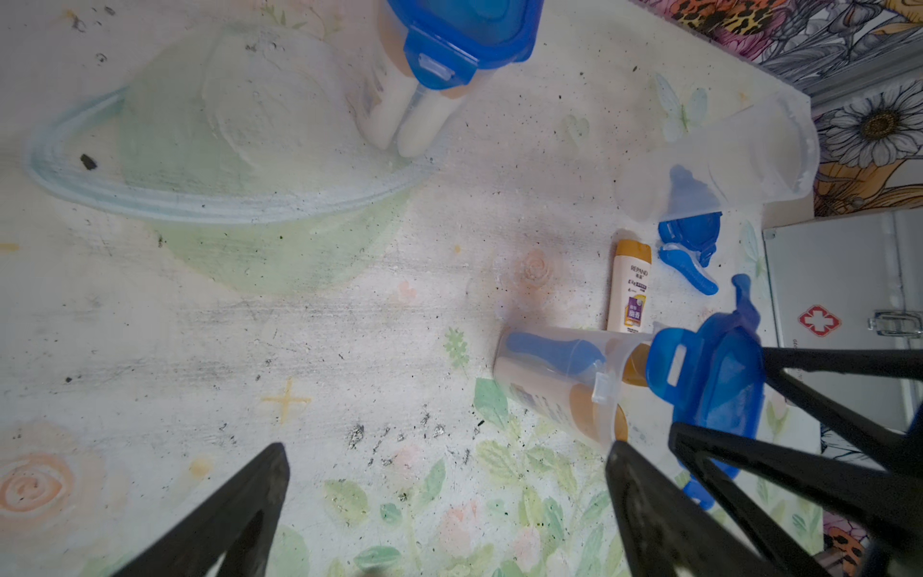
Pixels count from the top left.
> Am I to the right of the white bottle at (629,317), meaning I should slide left? Yes or no?
No
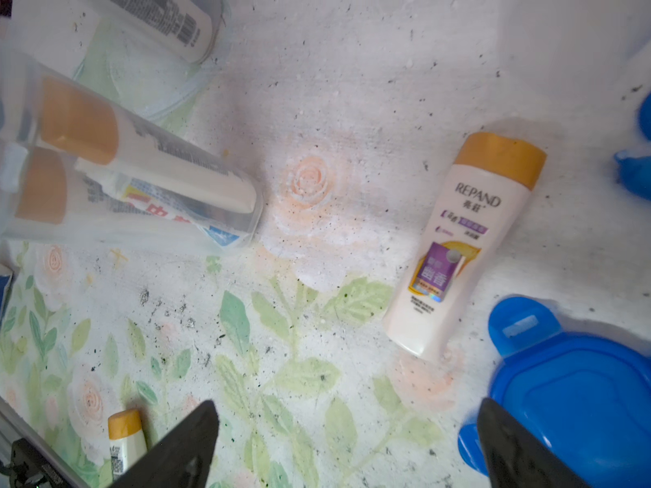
> Am I to the right of the white orange-capped bottle at (498,165), meaning I should slide left? Yes or no?
No
